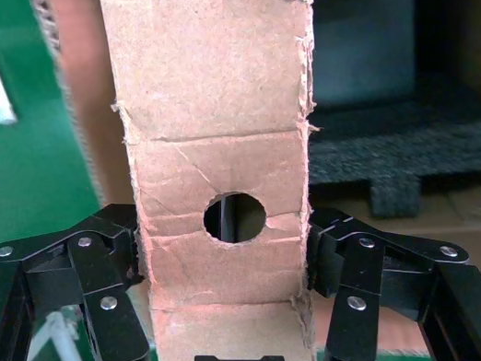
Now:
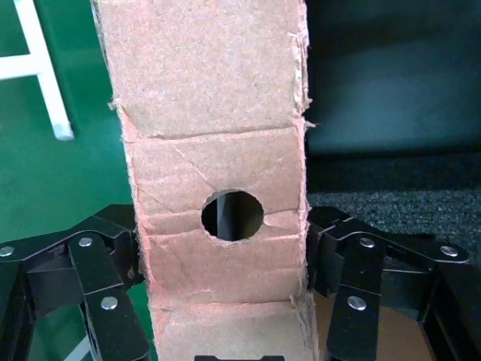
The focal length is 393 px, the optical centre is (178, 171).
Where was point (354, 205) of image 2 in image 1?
hidden
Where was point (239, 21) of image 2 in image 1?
moved
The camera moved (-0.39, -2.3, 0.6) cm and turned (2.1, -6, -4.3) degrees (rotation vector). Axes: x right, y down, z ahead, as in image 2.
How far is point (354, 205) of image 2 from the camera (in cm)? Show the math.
In image 1: hidden, so can't triangulate
Depth ≈ 46.3 cm
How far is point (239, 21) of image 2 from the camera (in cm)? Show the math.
In image 1: it moved, so can't triangulate
Depth ≈ 10.3 cm
